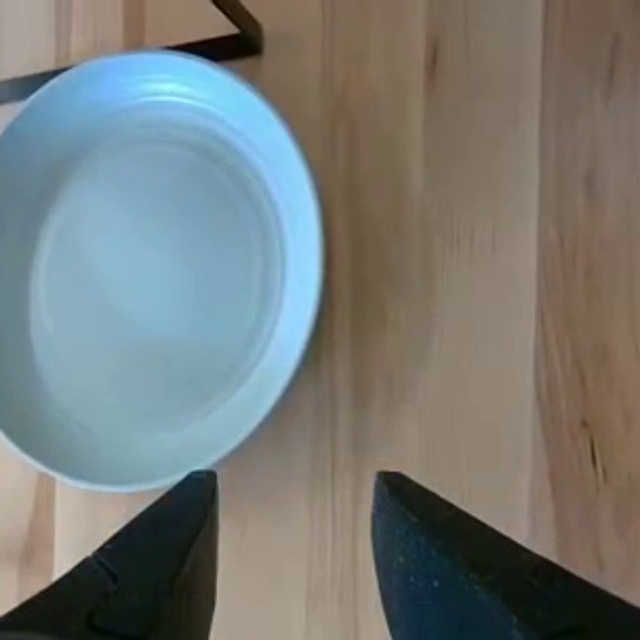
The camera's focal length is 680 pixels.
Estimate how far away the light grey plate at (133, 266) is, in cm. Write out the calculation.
Real size ≈ 19.3 cm
Edge pixels: (135, 53), (135, 489)
Size in pixels = 489 - 53 = 436 px
Depth = focal length * real size / size in pixels = 680 * 19.3 / 436 = 30.1 cm
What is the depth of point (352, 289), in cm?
28.9
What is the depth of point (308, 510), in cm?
29.5
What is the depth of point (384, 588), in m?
0.097
